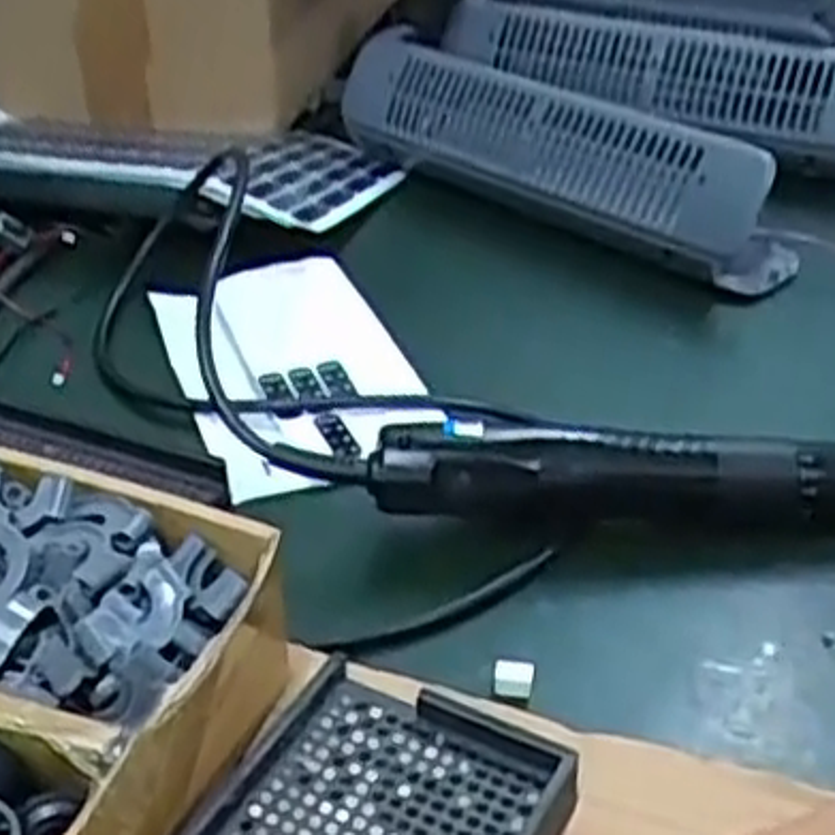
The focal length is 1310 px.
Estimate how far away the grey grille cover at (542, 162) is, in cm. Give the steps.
Edge pixels: (347, 77), (798, 259)
Real size ~ 31.2 cm
Size in pixels = sqrt((798 - 347)**2 + (259 - 77)**2) = 486 px
Distance = focal length * real size / size in pixels = 1310 * 31.2 / 486 = 84.1 cm
